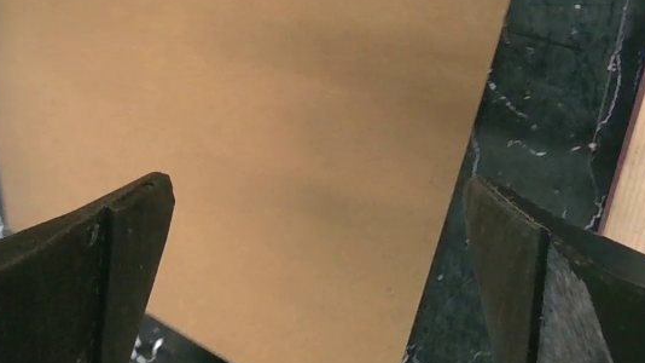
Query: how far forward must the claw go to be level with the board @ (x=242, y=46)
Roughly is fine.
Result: Looks like 0.09m.
